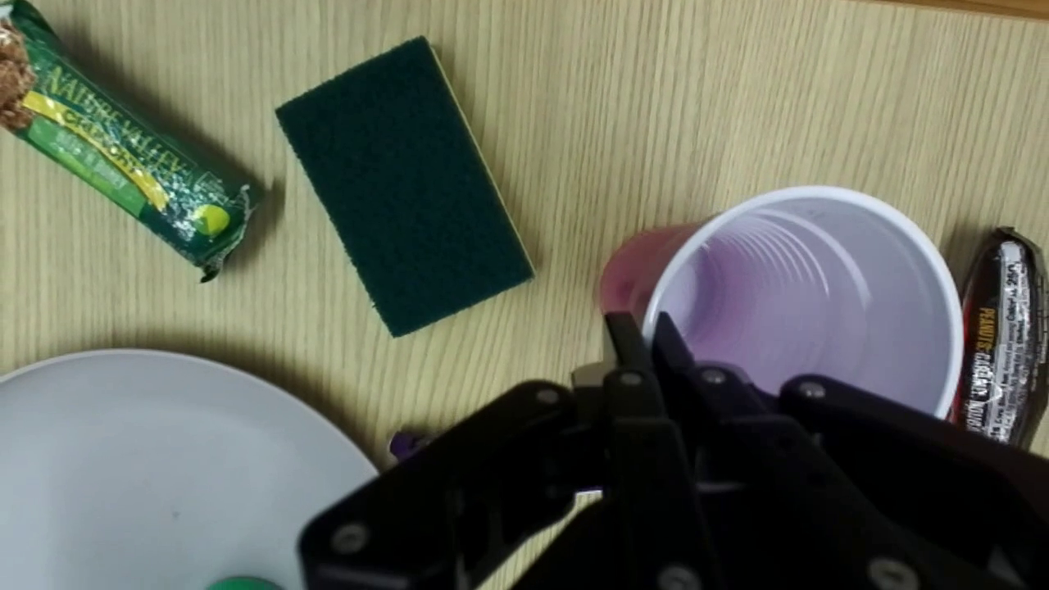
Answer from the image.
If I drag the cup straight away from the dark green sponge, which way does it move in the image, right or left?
Right.

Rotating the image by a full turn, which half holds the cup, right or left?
Right.

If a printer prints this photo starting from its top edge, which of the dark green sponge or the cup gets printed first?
The dark green sponge.

